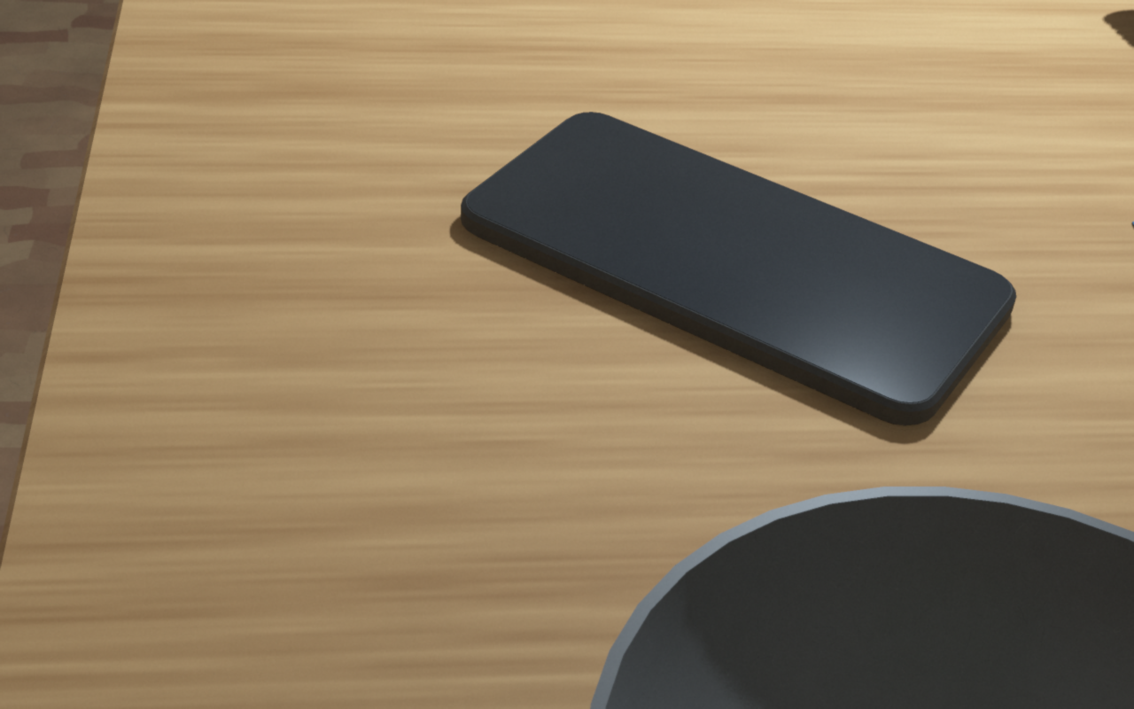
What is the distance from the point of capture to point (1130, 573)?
14.86 inches

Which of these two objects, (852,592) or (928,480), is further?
(928,480)

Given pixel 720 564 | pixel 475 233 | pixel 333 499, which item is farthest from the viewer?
pixel 475 233

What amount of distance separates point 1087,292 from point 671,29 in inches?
7.58

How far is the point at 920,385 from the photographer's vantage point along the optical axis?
0.47 m

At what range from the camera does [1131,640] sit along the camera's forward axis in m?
0.38

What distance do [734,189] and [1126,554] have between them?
19.8cm

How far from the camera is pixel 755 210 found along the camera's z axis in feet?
1.73

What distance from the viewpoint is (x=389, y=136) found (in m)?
0.56

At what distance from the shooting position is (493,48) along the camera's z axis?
609mm

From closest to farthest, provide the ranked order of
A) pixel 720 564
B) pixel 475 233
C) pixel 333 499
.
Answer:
pixel 720 564
pixel 333 499
pixel 475 233

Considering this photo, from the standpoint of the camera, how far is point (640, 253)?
505 millimetres

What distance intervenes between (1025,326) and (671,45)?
18.4 cm

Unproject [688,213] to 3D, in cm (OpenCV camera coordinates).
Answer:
(3.8, -4.4, 52.3)

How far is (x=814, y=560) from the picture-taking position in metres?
0.38

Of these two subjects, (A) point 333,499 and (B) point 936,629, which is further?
(A) point 333,499

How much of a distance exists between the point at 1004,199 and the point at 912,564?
20.6 cm

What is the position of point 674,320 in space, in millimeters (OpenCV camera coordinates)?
(31, -10, 489)

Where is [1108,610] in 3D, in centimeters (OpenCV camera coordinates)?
(12.2, 5.7, 38.0)

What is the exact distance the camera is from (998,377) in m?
0.48

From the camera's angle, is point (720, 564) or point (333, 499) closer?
point (720, 564)

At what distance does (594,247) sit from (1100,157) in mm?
193

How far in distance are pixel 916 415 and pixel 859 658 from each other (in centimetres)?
9.9
